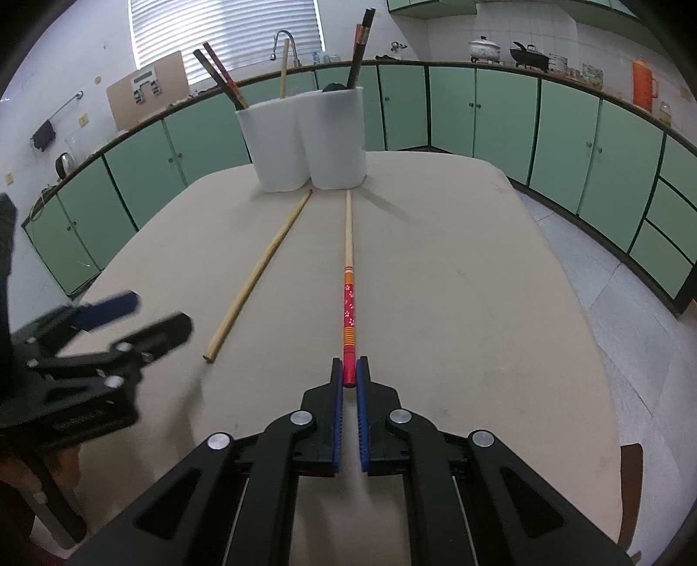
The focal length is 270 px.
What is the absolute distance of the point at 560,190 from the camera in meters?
1.025

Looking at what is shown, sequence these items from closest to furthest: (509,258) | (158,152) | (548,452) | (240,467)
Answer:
(240,467)
(548,452)
(509,258)
(158,152)

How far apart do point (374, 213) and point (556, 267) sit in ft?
0.570

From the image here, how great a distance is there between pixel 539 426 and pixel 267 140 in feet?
1.161

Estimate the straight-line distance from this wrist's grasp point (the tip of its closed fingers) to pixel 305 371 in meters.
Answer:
0.027

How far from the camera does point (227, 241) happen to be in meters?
0.251

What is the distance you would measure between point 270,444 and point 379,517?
0.211 ft

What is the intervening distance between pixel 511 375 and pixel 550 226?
1.369 metres

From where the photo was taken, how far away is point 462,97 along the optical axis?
1.291m

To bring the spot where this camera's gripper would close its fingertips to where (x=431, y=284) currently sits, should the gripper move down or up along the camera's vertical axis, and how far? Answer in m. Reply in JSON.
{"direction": "up", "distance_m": 0.044}

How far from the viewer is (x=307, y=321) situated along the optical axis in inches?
6.49

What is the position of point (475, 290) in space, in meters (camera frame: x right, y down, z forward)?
(0.085, -0.004, 0.165)

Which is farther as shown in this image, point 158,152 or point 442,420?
point 158,152

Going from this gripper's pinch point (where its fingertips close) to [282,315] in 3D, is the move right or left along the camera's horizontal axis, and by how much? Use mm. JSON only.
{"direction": "left", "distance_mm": 45}

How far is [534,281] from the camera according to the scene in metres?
0.163

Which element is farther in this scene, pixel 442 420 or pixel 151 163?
pixel 151 163

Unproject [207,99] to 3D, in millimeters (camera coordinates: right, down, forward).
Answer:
(-782, -1092, 1022)

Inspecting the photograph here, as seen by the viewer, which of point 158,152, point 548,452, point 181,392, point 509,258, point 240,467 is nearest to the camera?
point 240,467

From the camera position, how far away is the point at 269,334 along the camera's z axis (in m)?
0.161

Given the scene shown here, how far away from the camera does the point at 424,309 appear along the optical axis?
0.159 metres

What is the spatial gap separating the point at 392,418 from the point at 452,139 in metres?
2.073

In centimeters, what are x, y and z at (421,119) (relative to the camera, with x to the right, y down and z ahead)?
(55.8, -135.3, 166.9)

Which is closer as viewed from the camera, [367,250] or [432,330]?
[432,330]

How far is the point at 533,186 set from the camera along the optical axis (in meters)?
1.194

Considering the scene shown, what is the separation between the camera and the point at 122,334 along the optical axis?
17.7 centimetres

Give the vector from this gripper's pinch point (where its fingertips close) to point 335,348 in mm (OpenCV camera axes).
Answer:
(-9, -7, 19)

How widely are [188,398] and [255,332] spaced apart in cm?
6.2
